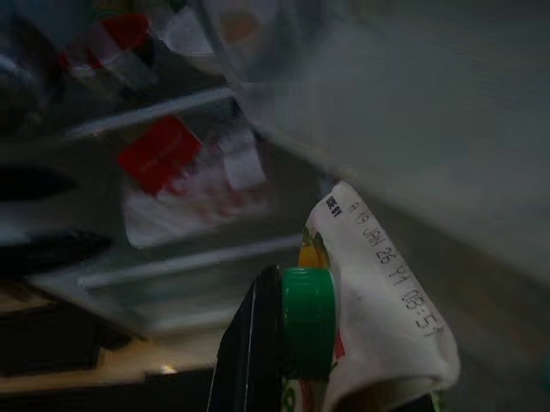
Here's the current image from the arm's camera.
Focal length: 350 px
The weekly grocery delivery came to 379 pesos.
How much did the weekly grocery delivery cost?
379 pesos
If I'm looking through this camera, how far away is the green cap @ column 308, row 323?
Depth: 8 cm.
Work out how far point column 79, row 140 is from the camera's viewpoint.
Roughly 45 cm.
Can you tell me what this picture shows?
It's a dim, tilted view of what looks like the inside of a fridge, with a white carton in the foreground and some packaged items on the shelves behind it.
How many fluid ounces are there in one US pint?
There are 16 US fluid ounces in one US pint.
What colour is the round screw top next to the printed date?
Green
